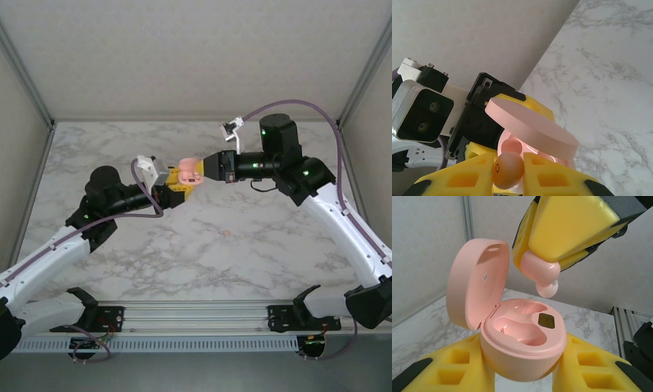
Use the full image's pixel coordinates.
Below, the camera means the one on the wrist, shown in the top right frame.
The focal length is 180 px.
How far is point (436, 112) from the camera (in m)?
0.147
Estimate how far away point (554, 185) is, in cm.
7.1
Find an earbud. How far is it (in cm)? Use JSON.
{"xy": [508, 169], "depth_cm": 7.7}
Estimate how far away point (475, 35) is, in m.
0.651
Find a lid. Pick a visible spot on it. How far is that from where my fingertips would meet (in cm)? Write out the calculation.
Where the fingertips would meet: pixel (508, 160), depth ~ 9.3 cm
Lid: pixel (532, 127), depth ~ 8.1 cm
Forward = object depth - fingertip depth = 8.1 - 9.3 = -1.2 cm
Right of the fingertips ~ 1.1 cm
Down from the fingertips ~ -2.0 cm
Total distance = sqrt(forward**2 + right**2 + down**2) = sqrt((-1.2)**2 + 1.1**2 + (-2.0)**2) = 2.6 cm
